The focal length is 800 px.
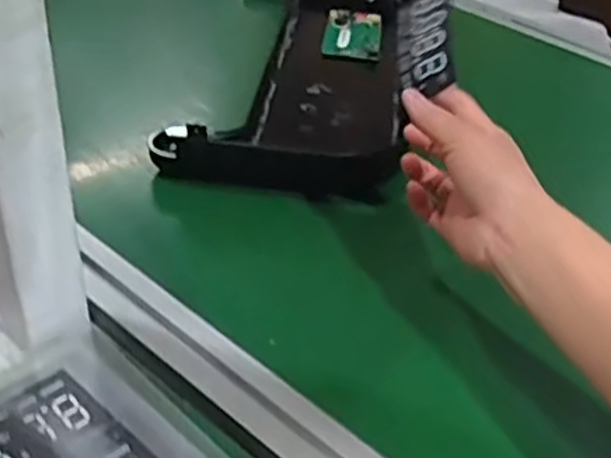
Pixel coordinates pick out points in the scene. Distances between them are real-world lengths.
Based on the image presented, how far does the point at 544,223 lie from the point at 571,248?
0.021m

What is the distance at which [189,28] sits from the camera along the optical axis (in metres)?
1.610

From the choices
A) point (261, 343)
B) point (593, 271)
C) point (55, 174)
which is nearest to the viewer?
point (593, 271)

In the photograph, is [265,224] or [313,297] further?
[265,224]

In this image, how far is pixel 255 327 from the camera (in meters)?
0.517

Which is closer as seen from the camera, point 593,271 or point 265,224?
point 593,271

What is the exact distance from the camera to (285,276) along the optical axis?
55.7cm

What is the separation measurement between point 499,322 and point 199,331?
0.194m

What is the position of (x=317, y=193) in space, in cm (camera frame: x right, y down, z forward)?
(0.9, -2.7, 62.7)

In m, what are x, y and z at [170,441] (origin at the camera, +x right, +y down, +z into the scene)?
(-0.071, 0.112, 0.429)

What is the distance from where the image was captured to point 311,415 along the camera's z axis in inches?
17.79

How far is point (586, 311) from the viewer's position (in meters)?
0.383

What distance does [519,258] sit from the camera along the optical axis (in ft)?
1.376

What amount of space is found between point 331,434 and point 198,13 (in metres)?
1.269

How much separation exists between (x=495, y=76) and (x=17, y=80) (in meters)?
0.671

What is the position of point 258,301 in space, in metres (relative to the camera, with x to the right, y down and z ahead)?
(-0.031, 0.048, 0.533)

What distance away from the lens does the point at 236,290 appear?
1.774 ft

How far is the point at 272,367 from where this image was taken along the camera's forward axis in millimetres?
489

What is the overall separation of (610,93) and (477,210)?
528 millimetres

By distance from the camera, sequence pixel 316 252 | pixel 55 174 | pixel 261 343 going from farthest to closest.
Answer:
pixel 316 252 > pixel 261 343 > pixel 55 174

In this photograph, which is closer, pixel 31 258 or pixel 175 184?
pixel 31 258

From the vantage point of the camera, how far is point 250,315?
523mm

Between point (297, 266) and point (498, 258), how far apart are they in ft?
0.579
